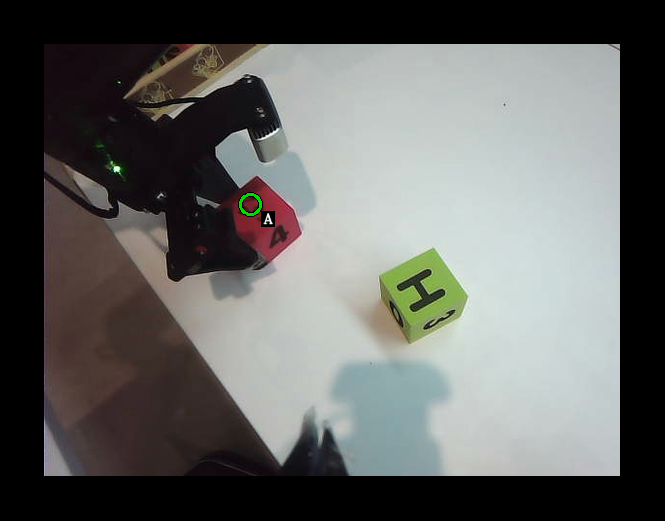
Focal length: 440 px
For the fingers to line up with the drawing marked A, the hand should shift 93 millimetres left.
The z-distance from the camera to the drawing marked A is 390 millimetres.
